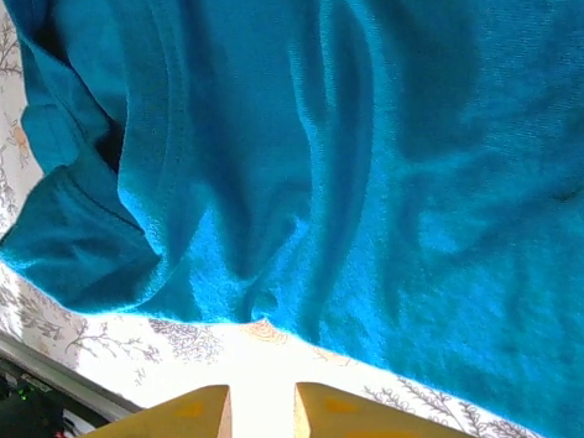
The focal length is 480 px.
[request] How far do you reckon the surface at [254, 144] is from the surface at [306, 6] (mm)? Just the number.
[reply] 50
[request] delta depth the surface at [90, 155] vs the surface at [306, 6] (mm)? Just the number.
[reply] 72
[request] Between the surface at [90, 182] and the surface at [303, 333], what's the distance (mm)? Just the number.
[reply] 117
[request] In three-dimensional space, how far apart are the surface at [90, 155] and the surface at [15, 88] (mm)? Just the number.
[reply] 108
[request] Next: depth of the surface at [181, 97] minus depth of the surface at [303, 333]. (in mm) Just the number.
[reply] -26
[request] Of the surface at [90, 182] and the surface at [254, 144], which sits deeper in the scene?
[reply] surface at [90, 182]
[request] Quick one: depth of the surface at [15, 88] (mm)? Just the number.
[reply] 279
